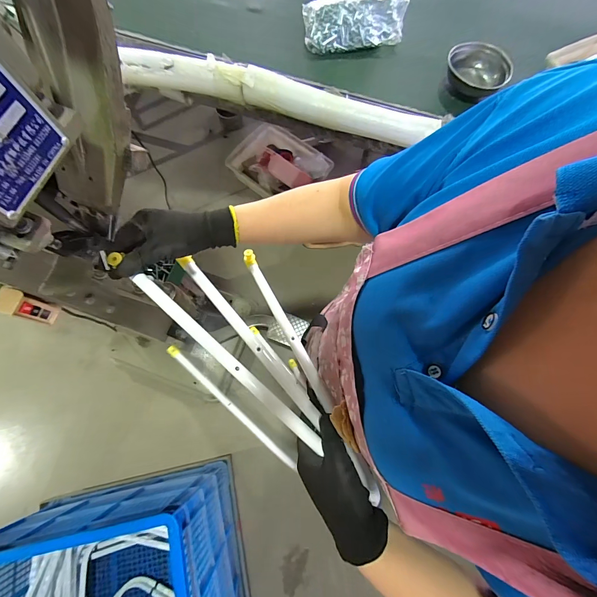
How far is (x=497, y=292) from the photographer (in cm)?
18.4

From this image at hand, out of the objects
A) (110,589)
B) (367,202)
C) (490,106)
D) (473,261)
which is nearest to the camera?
(473,261)

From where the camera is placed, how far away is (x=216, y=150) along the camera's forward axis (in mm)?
1894

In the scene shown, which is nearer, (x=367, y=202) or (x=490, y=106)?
(x=490, y=106)

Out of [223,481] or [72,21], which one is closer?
[72,21]

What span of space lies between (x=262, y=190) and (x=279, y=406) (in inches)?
59.72

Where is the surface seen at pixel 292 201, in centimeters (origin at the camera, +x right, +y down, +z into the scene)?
(-0.7, -12.4, 39.3)

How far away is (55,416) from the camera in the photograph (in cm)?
135.9

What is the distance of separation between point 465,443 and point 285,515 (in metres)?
1.35

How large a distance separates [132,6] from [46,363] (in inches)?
55.00

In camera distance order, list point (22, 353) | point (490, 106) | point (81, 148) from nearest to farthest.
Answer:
point (490, 106) < point (81, 148) < point (22, 353)

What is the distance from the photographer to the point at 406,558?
1.006ft

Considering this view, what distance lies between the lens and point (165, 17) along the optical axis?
0.86 metres

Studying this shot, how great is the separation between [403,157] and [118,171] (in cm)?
26.8

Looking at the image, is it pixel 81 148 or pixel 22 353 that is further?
pixel 22 353

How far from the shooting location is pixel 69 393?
4.500 feet

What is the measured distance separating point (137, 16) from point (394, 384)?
114.5 cm

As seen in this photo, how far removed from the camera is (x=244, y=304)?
1.44 meters

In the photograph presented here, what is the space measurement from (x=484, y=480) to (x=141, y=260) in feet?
1.26

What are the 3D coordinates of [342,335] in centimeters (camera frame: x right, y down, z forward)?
(4.0, 3.5, 28.3)

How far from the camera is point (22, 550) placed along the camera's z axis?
2.129 feet

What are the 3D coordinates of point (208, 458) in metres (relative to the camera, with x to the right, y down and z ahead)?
(-0.383, 0.680, 1.306)

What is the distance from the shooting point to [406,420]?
218 millimetres
